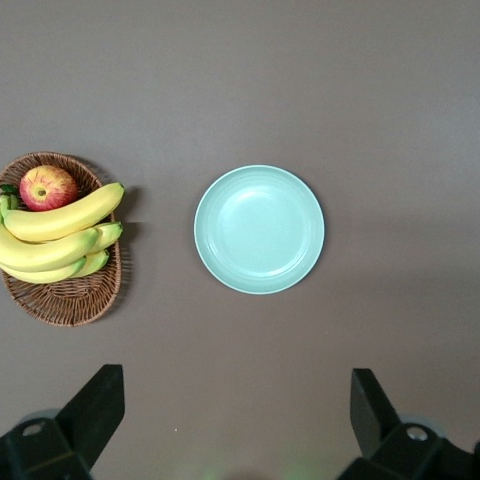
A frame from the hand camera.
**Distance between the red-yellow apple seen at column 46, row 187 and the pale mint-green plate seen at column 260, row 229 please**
The distance of the red-yellow apple seen at column 46, row 187 from the pale mint-green plate seen at column 260, row 229 is about 0.32 meters.

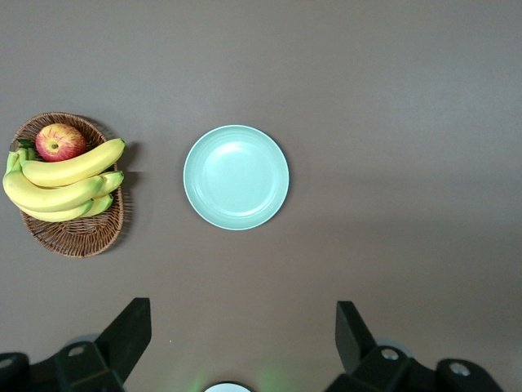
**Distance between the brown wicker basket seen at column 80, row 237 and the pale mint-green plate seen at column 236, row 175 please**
The distance of the brown wicker basket seen at column 80, row 237 from the pale mint-green plate seen at column 236, row 175 is about 0.35 meters.

